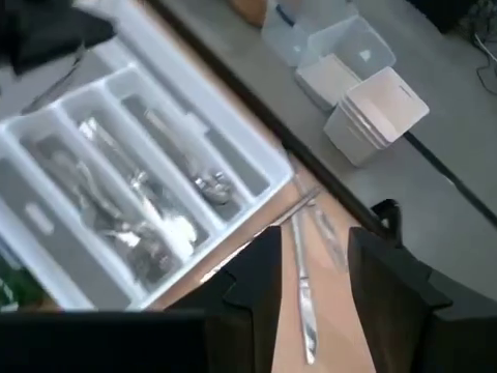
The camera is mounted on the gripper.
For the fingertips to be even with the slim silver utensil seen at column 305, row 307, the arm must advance 28 centimeters.
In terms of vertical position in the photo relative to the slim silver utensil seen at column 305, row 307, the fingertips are further up.
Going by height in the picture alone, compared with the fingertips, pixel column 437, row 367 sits lower.
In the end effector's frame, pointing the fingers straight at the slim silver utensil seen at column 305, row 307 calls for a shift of 1 centimeter right and 26 centimeters down.
